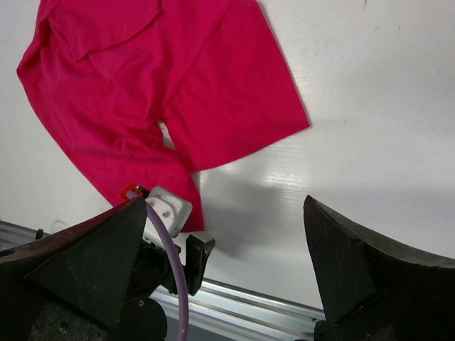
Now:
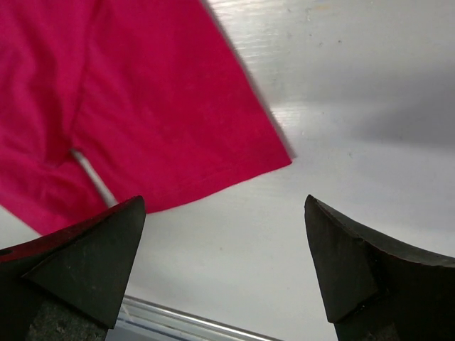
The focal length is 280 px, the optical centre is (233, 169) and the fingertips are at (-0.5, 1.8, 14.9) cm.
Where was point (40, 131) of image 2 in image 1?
[149, 99]
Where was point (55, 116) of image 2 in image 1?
[162, 93]
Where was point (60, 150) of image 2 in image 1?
[156, 115]
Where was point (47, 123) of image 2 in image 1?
[156, 96]
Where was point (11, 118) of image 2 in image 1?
[131, 91]
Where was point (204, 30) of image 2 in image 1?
[271, 47]
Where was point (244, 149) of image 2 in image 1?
[281, 119]
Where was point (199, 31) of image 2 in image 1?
[268, 48]
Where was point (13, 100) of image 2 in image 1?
[138, 80]
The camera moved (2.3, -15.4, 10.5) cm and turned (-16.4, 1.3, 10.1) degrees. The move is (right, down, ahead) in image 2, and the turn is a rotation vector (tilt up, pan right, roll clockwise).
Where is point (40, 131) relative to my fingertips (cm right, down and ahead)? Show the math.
Same point in image 1: (149, 99)
Lens distortion: small
With the camera's turn undone = (149, 99) rotated by (16.4, -1.3, -10.1) degrees = (112, 24)
Shift in y = 24 − 131 = -107 px
Pixels from centre = 24 − 169 = -145 px
Depth = (focal length × move down − pixels from centre × move ahead) / shift = (280 × (-15.4) − (-145) × 10.5) / (-107) = (-4312 − (-1522.5)) / (-107) = -2789.5 / (-107) = 26.1 cm
Right of the camera ≈ -18.2 cm
Down from the camera ≈ -3.6 cm
Offset = (right, down, depth) − fingertips = (-18.2, -3.6, 26.1) − (-0.5, 1.8, 14.9) = (-17.7, -5.4, 11.2) cm
Between the fingers? no
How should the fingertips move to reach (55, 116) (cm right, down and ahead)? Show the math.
Same point in image 1: (162, 93)
Lens distortion: small
With the camera's turn undone = (162, 93) rotated by (16.4, -1.3, -10.1) degrees = (124, 13)
Shift in y = 13 − 116 = -103 px
Pixels from centre = 13 − 169 = -156 px
Depth = (focal length × move down − pixels from centre × move ahead) / shift = (280 × (-15.4) − (-156) × 10.5) / (-103) = (-4312 − (-1638)) / (-103) = -2674 / (-103) = 26.0 cm
Right of the camera = (x − centre x) × depth / focal length = (55 − 233) × 26.0 / 280 = -16.5 cm
Down from the camera = (y − centre y) × depth / focal length = (116 − 169) × 26.0 / 280 = -4.9 cm
Offset = (right, down, depth) − fingertips = (-16.5, -4.9, 26.0) − (-0.5, 1.8, 14.9) = (-16.0, -6.7, 11.1) cm
Between the fingers? no
